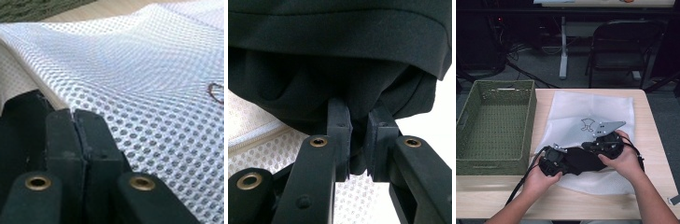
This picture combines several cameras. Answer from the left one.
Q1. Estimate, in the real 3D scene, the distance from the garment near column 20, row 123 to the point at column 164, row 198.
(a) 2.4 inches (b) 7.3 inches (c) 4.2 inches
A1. (c) 4.2 inches

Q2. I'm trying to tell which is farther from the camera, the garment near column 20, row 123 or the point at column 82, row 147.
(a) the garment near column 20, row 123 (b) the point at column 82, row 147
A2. (a) the garment near column 20, row 123

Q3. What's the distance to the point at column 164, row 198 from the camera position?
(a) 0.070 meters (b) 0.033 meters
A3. (a) 0.070 meters

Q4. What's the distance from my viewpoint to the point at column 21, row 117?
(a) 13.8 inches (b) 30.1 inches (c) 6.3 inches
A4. (c) 6.3 inches

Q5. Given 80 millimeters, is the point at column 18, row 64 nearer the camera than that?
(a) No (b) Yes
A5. (a) No

